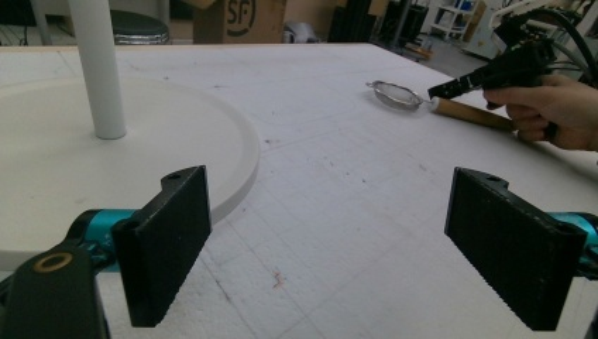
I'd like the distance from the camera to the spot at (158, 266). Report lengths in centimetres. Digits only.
7.0
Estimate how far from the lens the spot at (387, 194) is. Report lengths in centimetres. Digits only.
24.5
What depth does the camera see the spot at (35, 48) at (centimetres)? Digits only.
33.0
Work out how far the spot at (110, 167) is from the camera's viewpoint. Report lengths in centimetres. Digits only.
18.8
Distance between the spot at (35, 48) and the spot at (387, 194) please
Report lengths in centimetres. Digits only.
39.6
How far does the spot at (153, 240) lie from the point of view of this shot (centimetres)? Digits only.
6.8
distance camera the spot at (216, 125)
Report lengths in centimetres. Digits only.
25.7
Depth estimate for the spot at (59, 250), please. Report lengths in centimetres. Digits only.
6.1
